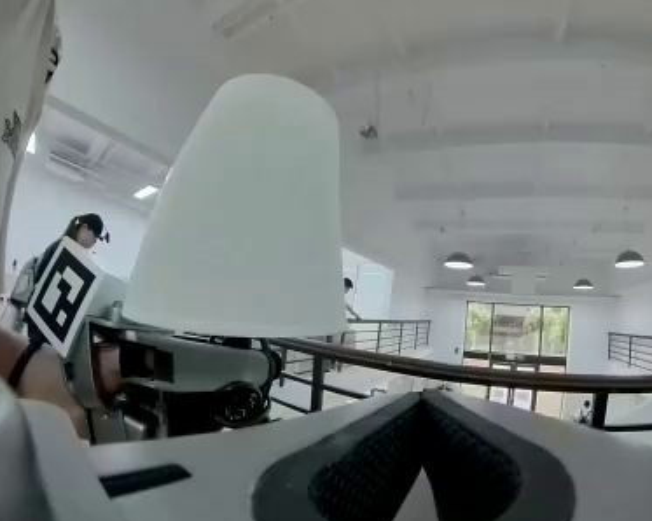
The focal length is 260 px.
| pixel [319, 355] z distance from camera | 5.0 feet |
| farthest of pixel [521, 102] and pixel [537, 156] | pixel [537, 156] |
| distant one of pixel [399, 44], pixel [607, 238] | pixel [607, 238] |
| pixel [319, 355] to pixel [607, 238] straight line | 21.8 feet |
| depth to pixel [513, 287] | 19.2 feet |
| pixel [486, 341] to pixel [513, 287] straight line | 5.9 feet |
